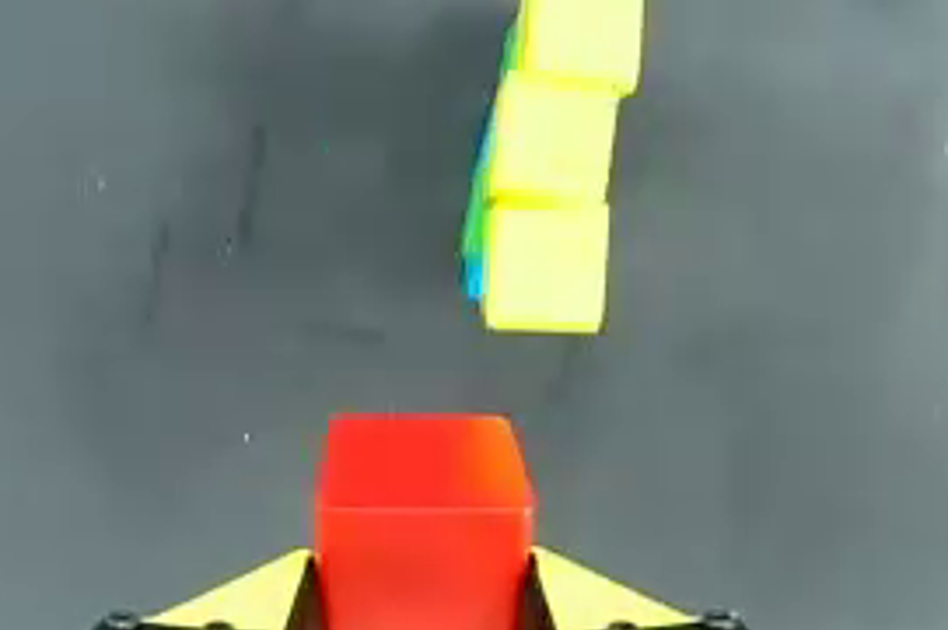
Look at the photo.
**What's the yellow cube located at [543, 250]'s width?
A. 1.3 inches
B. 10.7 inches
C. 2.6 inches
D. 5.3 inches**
A. 1.3 inches

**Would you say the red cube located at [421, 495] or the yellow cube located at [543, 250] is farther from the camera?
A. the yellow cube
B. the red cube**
A. the yellow cube

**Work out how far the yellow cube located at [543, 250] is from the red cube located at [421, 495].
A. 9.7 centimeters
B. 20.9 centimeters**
A. 9.7 centimeters

